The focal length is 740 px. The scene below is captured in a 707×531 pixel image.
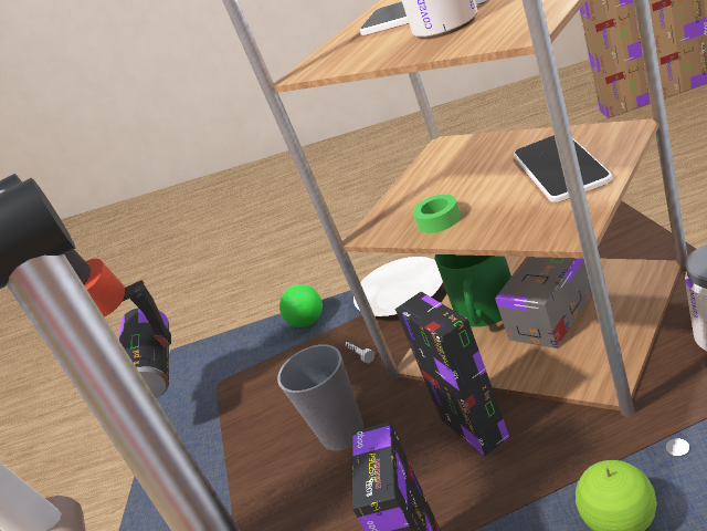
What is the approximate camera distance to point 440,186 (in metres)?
0.905

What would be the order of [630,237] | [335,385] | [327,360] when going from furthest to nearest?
[630,237] > [327,360] > [335,385]

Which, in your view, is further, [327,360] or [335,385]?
[327,360]

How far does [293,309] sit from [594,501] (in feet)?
1.864

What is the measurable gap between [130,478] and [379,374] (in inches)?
55.14

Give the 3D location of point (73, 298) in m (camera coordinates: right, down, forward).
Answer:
(-0.191, 0.022, 0.502)

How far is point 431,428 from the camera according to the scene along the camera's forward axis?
87.5cm

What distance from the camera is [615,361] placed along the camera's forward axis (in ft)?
2.448

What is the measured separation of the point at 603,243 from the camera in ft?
3.450

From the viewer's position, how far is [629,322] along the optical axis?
892mm

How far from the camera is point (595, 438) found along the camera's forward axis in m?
0.778

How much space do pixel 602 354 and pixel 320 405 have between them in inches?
13.17

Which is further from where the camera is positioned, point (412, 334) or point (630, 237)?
point (630, 237)

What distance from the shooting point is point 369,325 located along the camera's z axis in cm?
92.4

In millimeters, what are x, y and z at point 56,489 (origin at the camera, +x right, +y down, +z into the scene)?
(-887, 669, 2207)

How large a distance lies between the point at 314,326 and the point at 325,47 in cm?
46.6

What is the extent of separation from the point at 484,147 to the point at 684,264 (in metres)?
0.297

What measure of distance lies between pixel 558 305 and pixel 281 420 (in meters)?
0.390

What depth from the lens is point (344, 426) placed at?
34.59 inches

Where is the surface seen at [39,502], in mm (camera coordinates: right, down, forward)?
(-283, 214, 665)

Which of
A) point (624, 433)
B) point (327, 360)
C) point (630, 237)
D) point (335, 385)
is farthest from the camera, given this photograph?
point (630, 237)

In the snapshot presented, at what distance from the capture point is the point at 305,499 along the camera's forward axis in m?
0.854
